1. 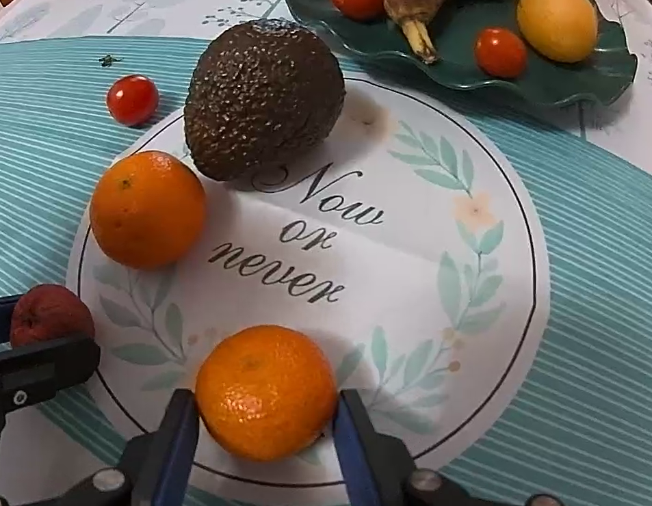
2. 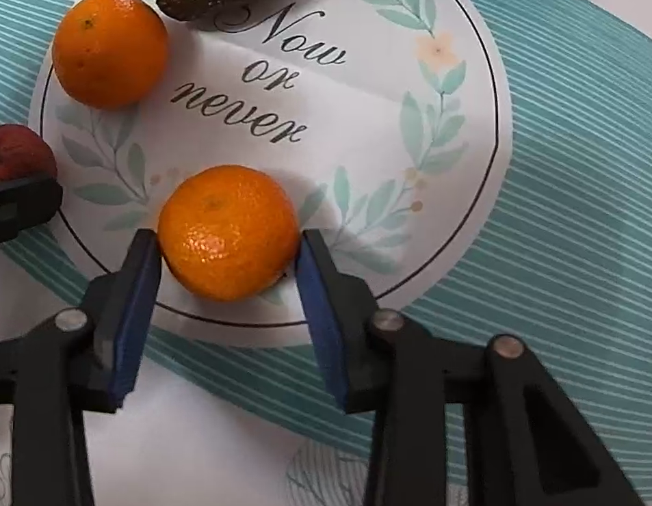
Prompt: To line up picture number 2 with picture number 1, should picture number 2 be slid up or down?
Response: down

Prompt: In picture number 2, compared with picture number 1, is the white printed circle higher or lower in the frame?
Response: higher

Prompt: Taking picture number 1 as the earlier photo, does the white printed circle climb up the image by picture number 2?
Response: yes

